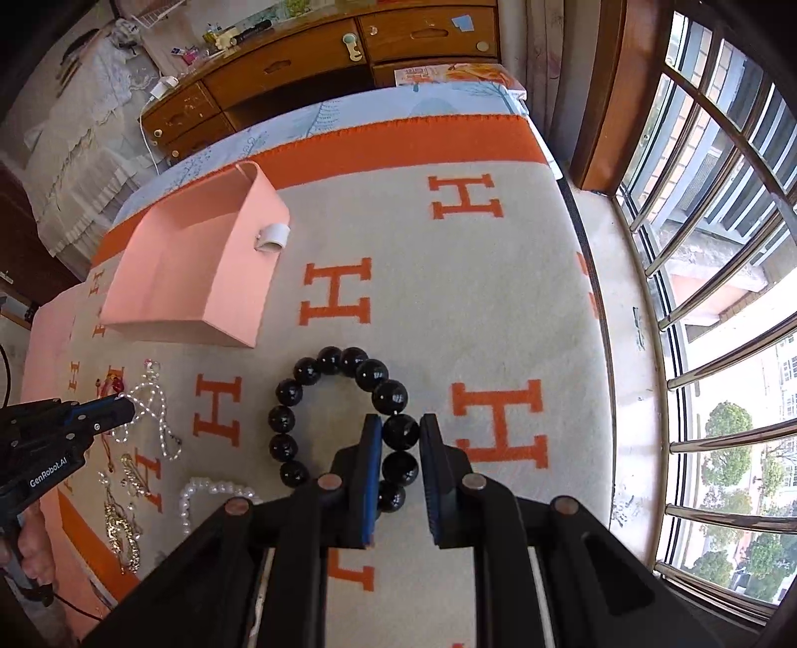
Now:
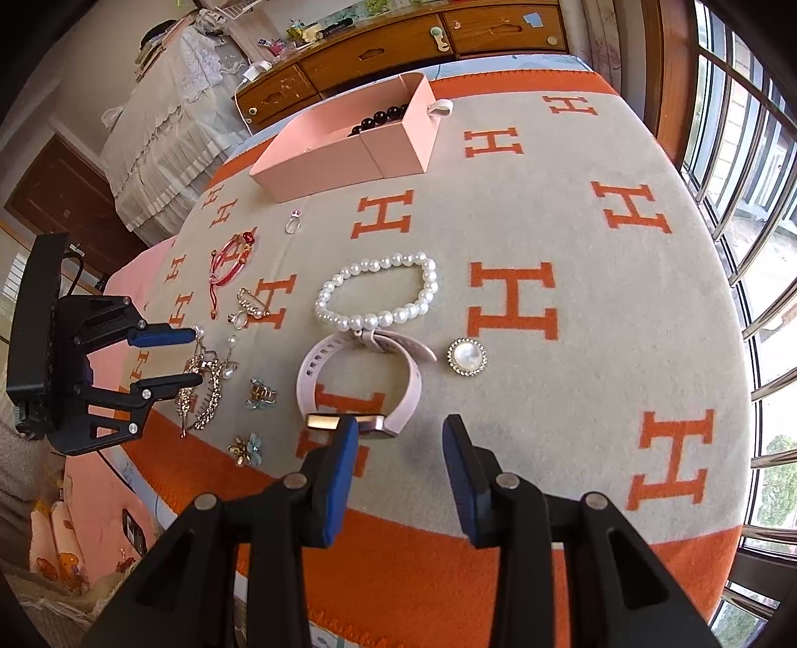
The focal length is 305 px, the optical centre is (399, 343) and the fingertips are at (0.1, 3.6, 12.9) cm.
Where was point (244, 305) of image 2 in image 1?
[130, 477]
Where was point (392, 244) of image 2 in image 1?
[226, 461]
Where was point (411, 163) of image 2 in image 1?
[232, 341]
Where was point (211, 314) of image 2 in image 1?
[109, 466]
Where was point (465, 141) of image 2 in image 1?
[304, 288]
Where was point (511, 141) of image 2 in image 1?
[359, 292]
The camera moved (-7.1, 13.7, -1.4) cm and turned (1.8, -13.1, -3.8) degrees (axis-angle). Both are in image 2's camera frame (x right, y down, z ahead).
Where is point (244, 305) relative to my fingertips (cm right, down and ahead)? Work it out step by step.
In image 1: (130, 477)
Lens distortion: too large to triangulate
Depth by eye: about 22.6 cm
Right of the camera: about -12.7 cm
Down from the camera: about -3.1 cm
Offset = (right, down, depth) - fingertips = (-12.7, -3.1, 22.6) - (0.1, 3.6, 12.9) = (-12.8, -6.7, 9.7) cm
Between the fingers? no
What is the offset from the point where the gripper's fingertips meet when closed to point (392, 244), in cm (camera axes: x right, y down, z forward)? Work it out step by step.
In image 1: (226, 461)
Lens distortion: too large to triangulate
Depth by eye: about 19.3 cm
Right of the camera: about -0.5 cm
Down from the camera: about -6.5 cm
Offset = (right, down, depth) - fingertips = (-0.5, -6.5, 19.3) - (0.1, 3.6, 12.9) = (-0.6, -10.1, 6.4) cm
Between the fingers? no
